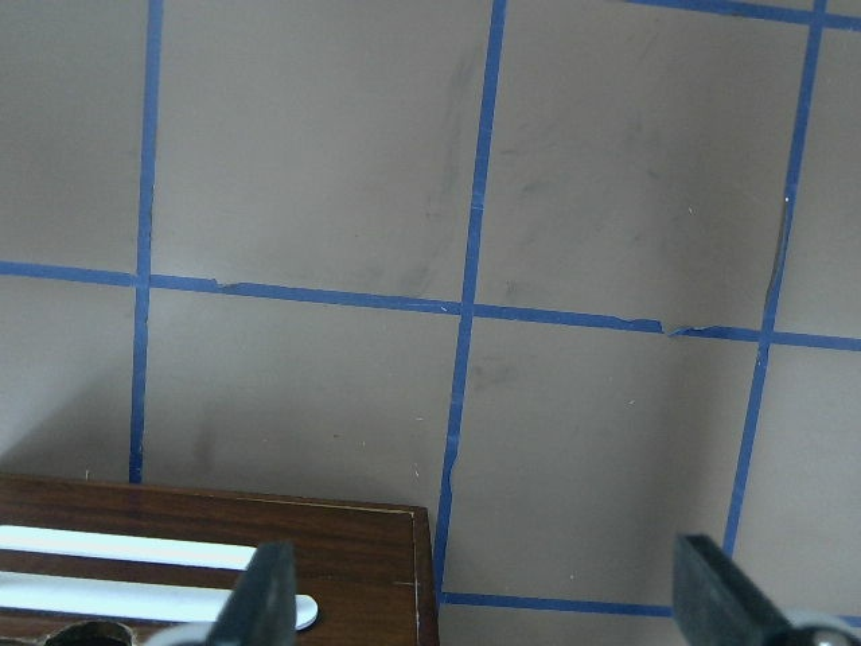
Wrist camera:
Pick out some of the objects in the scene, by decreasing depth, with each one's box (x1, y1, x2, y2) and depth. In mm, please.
1. dark brown wooden board: [0, 475, 439, 646]; 396 mm
2. white strip: [0, 525, 254, 571]; 349 mm
3. white strip: [0, 572, 317, 630]; 340 mm

